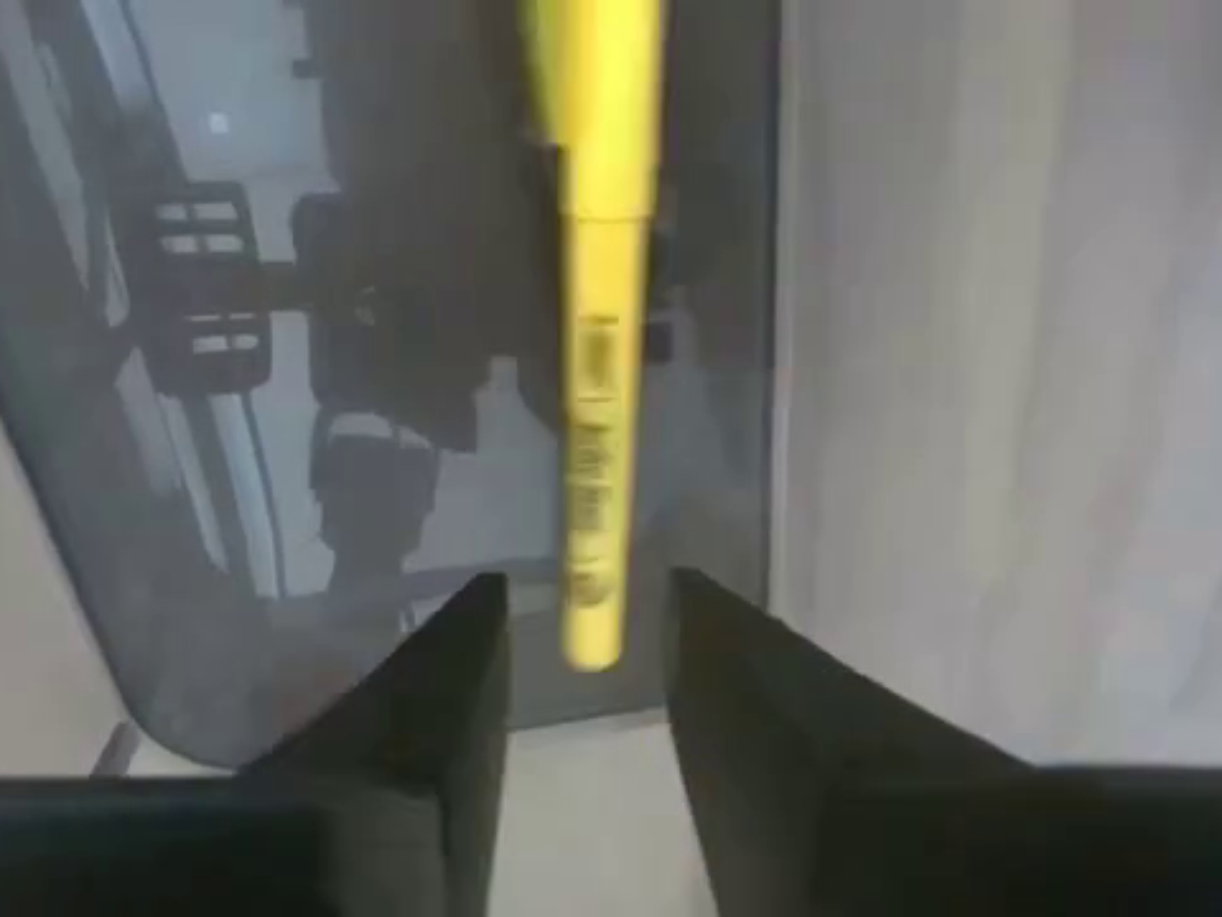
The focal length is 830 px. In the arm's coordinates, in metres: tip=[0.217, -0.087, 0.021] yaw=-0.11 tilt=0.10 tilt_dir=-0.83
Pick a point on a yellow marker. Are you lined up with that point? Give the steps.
Yellow marker: pixel (591, 383)
Where the gripper would land: (554, 487)
Error right in the picture ~ 0.001 m
Error up in the picture ~ 0.026 m
Picture right, in the arm's axes = (cos(yaw), sin(yaw)) = (cos(-0.11), sin(-0.11)) = (0.994, -0.110)
Picture up, in the arm's axes = (-sin(yaw), cos(yaw)) = (0.110, 0.994)
Move = error right * picture right + error up * picture up = 0.001 * (0.994, -0.110) + 0.026 * (0.110, 0.994) = (0.004, 0.026) m
Goal = tip + move = (0.217, -0.087) + (0.004, 0.026) = (0.221, -0.061) m
Length of the move = sqrt(0.004**2 + 0.026**2) = 0.026 m
Lined up (within 0.02 m)? 0.026 >= 0.02, so no
